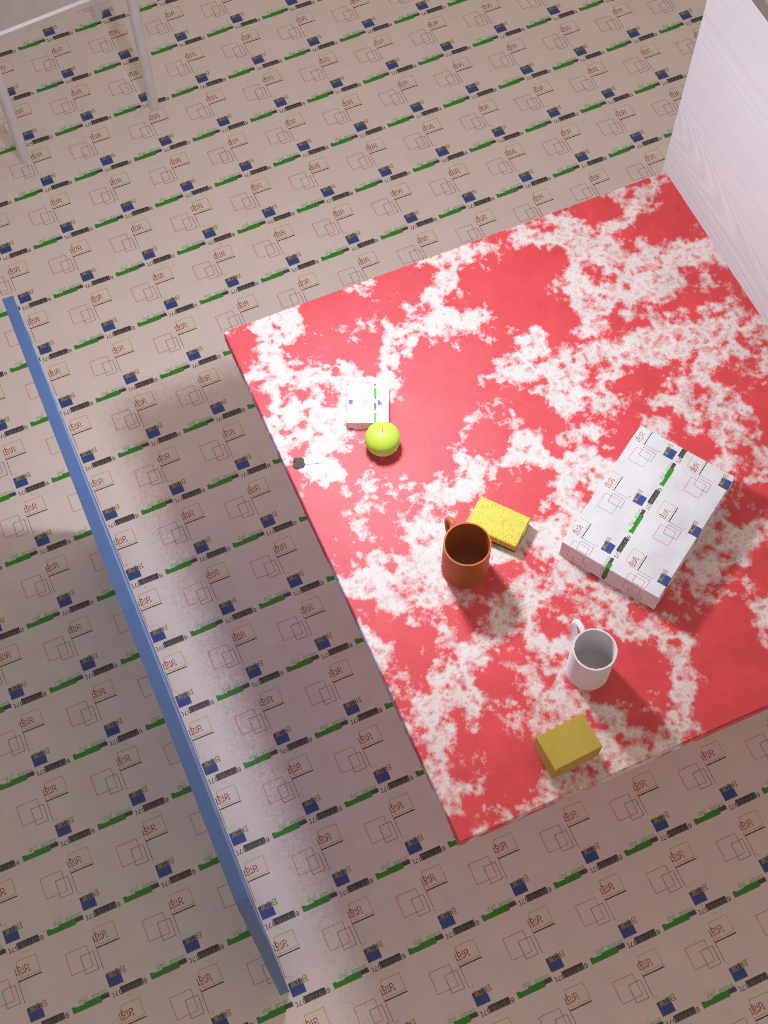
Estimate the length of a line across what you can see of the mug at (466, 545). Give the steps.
Real size ≈ 12.0 cm
Opposite edges: (463, 588), (468, 522)
Apparent size = √((468 − 463)² + (588 − 522)²) = 66 px
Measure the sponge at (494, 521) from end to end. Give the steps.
Real size ≈ 10.1 cm
Opposite edges: (473, 511), (522, 536)
Apparent size = √((522 − 473)² + (536 − 511)²) = 55 px
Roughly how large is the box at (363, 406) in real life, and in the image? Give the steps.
Real size ≈ 7.8 cm
Opposite edges: (347, 406), (388, 406)
Apparent size = 388 − 347 = 41 px
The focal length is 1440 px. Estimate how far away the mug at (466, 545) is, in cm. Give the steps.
Depth = focal length × real size ÷ apparent size = 1440 × 12.0 ÷ 66 = 261.8 cm
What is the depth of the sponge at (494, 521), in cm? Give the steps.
Depth = focal length × real size ÷ apparent size = 1440 × 10.1 ÷ 55 = 264.4 cm
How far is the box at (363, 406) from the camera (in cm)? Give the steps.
Depth = focal length × real size ÷ apparent size = 1440 × 7.8 ÷ 41 = 274.0 cm
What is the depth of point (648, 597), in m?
2.571
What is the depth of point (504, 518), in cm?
265.0
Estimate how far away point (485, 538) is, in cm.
257.3
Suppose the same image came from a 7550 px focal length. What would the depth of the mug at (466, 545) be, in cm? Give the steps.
Depth = focal length × real size ÷ apparent size = 7550 × 12.0 ÷ 66 = 1372.7 cm
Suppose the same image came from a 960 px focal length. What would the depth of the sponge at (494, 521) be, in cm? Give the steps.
Depth = focal length × real size ÷ apparent size = 960 × 10.1 ÷ 55 = 176.3 cm
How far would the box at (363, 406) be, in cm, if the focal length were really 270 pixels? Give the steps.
Depth = focal length × real size ÷ apparent size = 270 × 7.8 ÷ 41 = 51.4 cm
